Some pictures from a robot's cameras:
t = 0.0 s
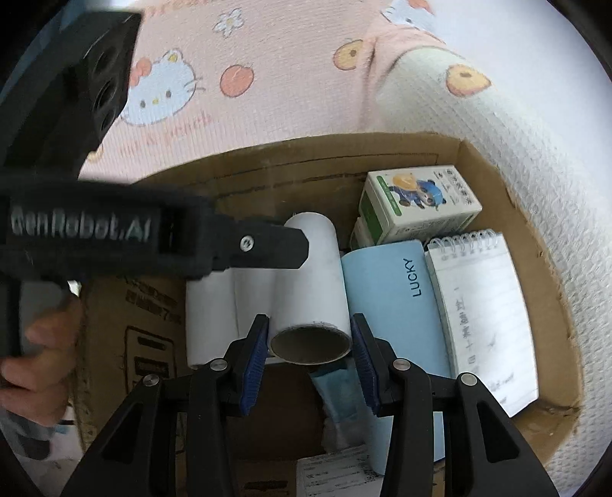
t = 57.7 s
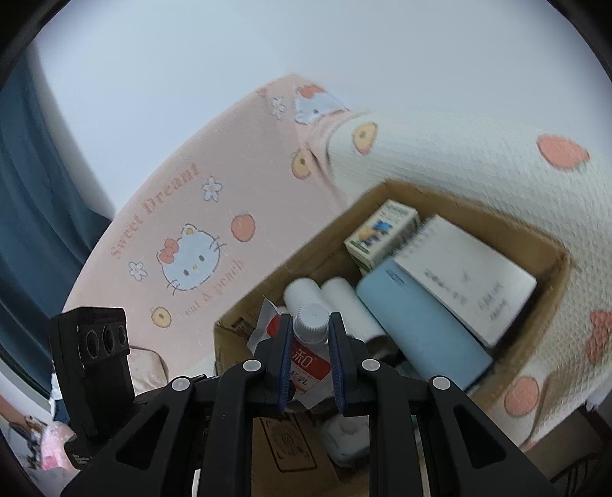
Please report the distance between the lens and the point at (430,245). around 21.0 cm
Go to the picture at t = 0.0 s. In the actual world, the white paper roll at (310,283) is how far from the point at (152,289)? around 12.7 cm
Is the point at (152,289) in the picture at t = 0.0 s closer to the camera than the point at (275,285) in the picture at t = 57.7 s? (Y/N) Y
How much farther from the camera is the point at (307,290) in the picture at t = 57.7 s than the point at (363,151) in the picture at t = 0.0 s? 9.7 cm
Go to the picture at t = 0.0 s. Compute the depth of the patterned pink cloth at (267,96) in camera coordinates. around 35.8 cm
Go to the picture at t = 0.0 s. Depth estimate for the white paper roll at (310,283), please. around 10.9 cm
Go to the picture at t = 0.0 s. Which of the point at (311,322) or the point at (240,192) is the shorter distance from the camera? the point at (311,322)
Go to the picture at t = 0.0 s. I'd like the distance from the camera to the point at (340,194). around 19.4 cm
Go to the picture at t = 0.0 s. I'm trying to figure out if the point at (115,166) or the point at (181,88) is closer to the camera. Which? the point at (181,88)
